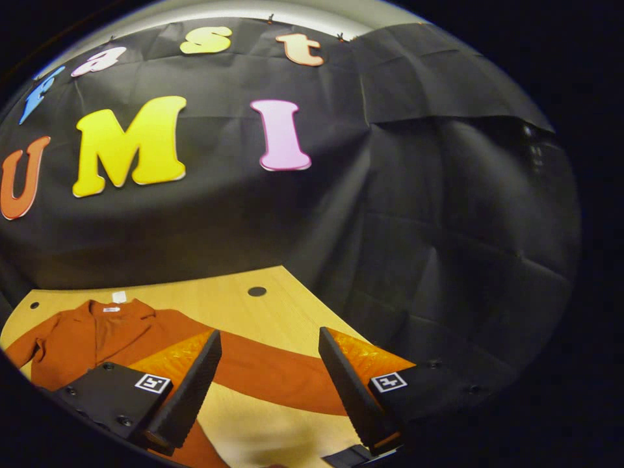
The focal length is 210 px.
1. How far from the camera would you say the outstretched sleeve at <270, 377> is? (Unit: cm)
The camera is 25.8cm from the outstretched sleeve at <270, 377>.
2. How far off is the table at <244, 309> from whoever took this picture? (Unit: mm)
Looks like 449mm.
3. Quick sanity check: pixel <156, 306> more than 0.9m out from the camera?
No.
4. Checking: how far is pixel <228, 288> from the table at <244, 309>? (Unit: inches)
I get 4.7in.
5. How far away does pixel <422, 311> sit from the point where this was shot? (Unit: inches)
That's 25.3in.
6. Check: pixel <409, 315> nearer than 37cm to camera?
No.
